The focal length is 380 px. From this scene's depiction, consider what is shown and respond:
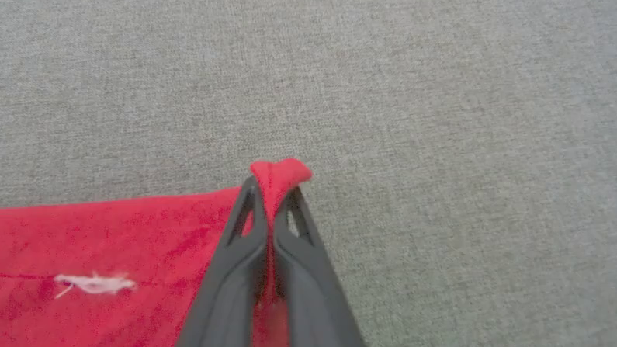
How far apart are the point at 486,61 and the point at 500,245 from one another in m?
0.09

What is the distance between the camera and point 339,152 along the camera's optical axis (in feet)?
0.53

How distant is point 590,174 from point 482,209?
0.176 ft

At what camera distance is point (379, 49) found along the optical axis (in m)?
0.18

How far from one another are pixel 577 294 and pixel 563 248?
0.02 metres

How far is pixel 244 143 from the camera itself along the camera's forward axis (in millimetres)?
158

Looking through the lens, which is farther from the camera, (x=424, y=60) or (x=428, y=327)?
(x=424, y=60)

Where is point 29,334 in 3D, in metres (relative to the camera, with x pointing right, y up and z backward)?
(-0.091, -0.053, -0.121)

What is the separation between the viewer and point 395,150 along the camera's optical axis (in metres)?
0.17

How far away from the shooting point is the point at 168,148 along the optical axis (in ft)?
0.51

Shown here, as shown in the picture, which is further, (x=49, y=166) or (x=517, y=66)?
(x=517, y=66)

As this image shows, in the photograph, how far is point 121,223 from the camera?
138 millimetres

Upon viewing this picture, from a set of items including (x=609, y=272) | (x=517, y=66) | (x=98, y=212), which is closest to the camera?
(x=98, y=212)

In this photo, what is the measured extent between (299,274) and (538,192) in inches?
5.24

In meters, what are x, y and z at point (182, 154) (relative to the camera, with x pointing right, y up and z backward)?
(-0.052, 0.008, -0.154)

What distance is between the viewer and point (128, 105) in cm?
15.9

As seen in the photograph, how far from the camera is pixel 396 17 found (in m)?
0.19

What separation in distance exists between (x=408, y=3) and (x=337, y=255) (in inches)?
5.33

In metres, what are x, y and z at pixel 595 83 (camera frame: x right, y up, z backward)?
(0.137, 0.043, -0.191)

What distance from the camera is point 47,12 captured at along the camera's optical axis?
176 mm

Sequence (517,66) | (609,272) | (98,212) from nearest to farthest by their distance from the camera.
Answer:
(98,212), (609,272), (517,66)

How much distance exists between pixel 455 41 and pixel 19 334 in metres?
0.22
